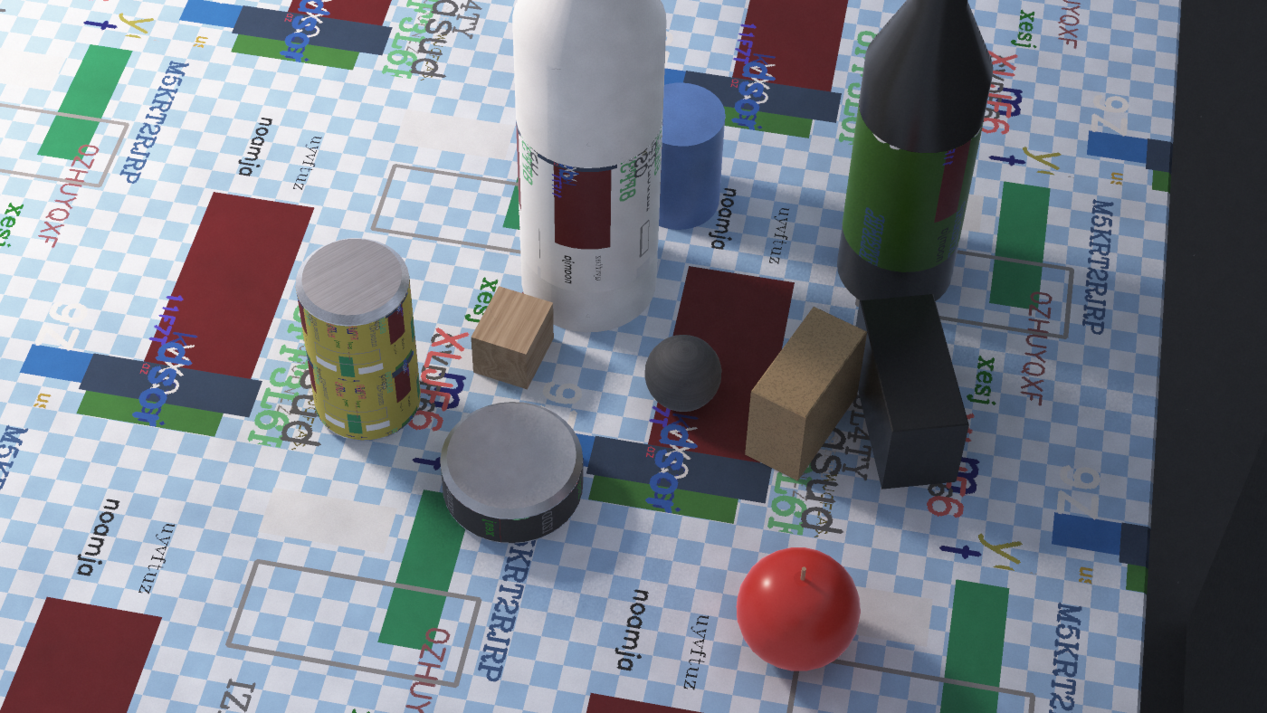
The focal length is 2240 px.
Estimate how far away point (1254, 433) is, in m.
2.522
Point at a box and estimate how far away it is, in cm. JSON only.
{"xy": [804, 393], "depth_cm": 132.7}
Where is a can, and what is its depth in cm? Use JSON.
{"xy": [359, 337], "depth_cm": 129.7}
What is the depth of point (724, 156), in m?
1.533
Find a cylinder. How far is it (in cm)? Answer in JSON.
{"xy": [690, 156], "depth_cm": 143.6}
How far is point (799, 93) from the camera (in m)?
1.570
